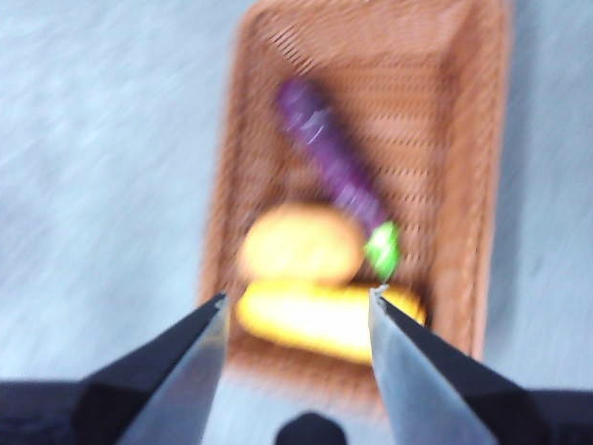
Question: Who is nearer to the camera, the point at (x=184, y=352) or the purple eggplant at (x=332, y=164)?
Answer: The point at (x=184, y=352).

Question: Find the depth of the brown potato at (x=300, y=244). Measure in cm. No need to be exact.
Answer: ~28 cm.

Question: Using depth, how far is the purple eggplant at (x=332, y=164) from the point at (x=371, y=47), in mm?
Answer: ~108 mm.

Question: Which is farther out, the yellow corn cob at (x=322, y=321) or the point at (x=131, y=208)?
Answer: The point at (x=131, y=208).

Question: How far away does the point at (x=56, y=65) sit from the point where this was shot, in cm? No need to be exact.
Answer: ~49 cm.

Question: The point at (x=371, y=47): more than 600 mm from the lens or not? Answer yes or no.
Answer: No.

